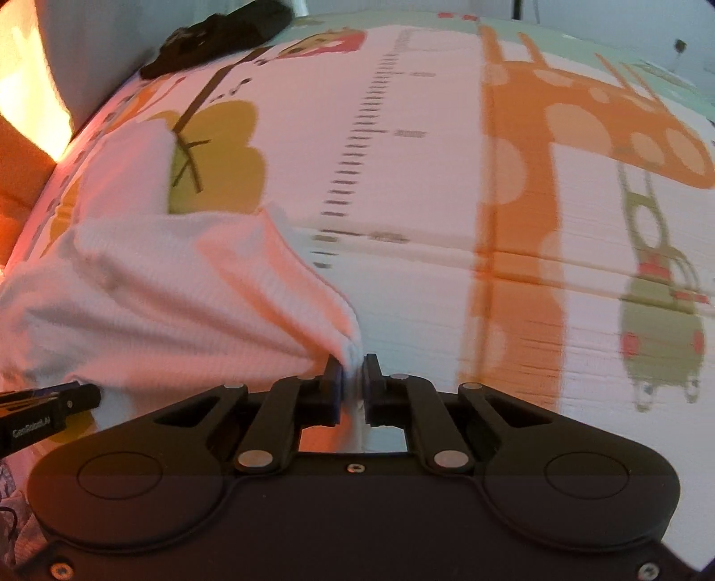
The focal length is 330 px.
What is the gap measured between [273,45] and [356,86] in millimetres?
287

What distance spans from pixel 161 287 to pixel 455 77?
35.8 cm

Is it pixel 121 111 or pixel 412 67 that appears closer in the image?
pixel 412 67

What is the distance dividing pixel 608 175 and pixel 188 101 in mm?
522

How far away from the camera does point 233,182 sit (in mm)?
294

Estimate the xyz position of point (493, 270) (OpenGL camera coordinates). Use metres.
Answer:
(0.097, 0.008, -0.219)

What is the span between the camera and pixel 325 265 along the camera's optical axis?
24.2 cm

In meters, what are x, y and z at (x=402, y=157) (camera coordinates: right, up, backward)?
(0.041, 0.108, -0.274)

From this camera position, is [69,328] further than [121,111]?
No

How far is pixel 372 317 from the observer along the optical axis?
0.219m

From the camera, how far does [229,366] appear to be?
156mm

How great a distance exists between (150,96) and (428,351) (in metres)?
0.587

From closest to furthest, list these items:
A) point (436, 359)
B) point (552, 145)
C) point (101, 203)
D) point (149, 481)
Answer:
point (149, 481) → point (436, 359) → point (101, 203) → point (552, 145)

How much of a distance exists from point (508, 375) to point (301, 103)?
331 millimetres

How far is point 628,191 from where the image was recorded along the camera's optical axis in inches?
8.93

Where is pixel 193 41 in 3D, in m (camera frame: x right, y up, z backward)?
(-0.319, 0.475, -0.472)

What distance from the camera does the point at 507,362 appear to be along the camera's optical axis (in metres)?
0.192

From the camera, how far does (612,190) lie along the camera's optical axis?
229 millimetres

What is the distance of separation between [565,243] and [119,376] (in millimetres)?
320

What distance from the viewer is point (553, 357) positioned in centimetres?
18.7

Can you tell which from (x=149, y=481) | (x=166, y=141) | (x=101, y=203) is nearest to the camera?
(x=149, y=481)

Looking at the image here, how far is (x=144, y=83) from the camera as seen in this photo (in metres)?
0.517

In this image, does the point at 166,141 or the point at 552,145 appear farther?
the point at 166,141
